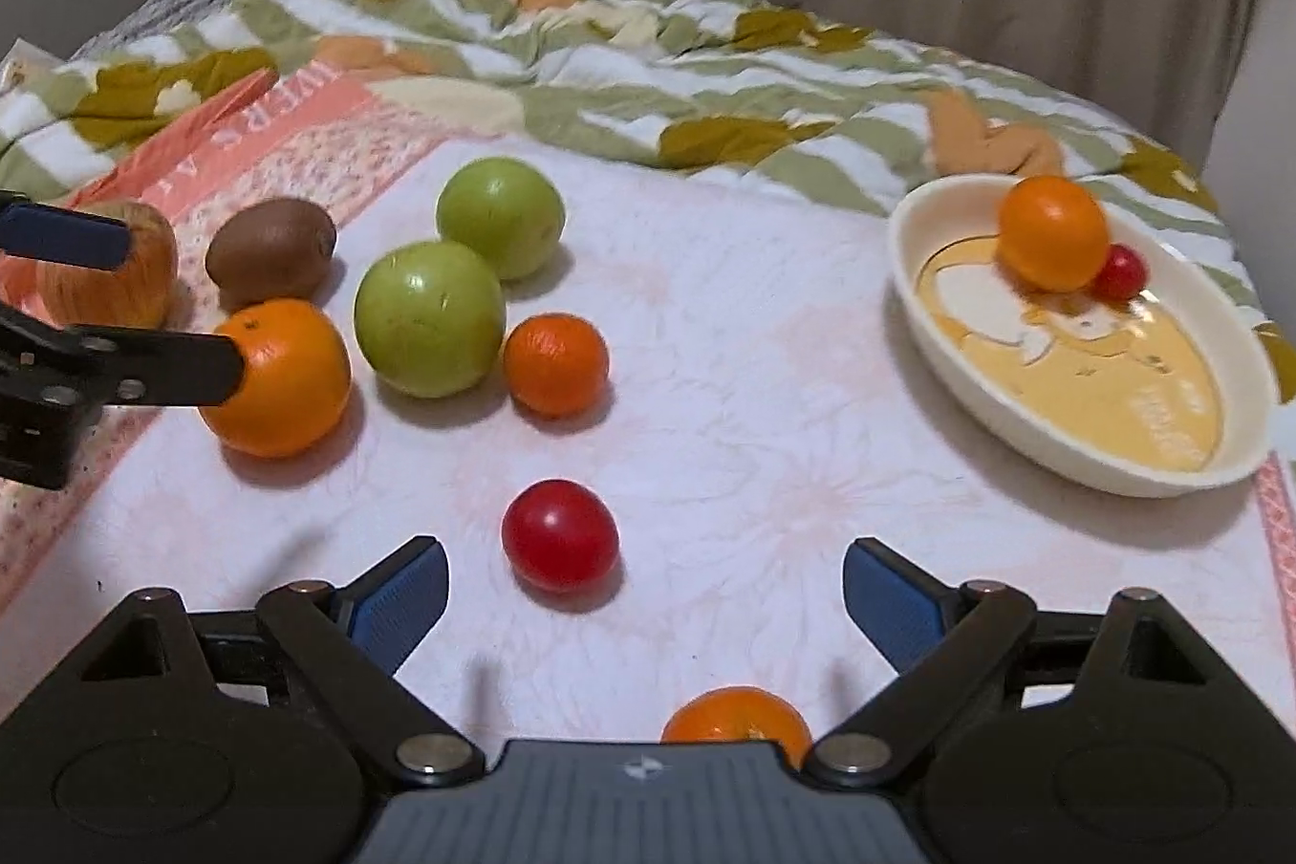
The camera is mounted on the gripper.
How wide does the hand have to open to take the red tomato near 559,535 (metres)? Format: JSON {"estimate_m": 0.032}
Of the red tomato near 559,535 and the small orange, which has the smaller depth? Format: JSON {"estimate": "small orange"}
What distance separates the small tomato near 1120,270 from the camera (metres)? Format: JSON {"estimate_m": 0.295}
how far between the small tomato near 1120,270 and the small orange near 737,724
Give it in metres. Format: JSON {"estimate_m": 0.294}
